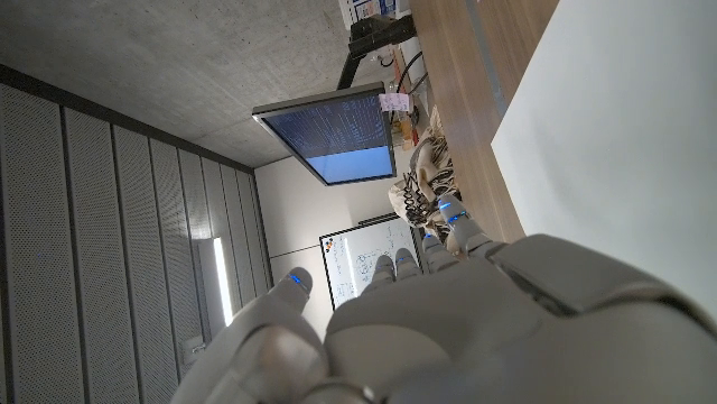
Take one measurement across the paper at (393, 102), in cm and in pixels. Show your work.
Physical span ≈ 7.7 cm
Edges: (380, 102), (409, 102)
Span in the image = 409 − 380 = 29 px
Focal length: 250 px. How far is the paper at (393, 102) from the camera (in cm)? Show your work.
Distance from the camera = focal length × physical span / span in the image = 250 × 7.7 / 29 = 66.4 cm
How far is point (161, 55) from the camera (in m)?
1.123
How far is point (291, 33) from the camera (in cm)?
117.1
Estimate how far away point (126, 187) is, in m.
1.346
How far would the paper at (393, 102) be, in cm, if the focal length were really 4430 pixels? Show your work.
Distance from the camera = focal length × physical span / span in the image = 4430 × 7.7 / 29 = 1176.2 cm
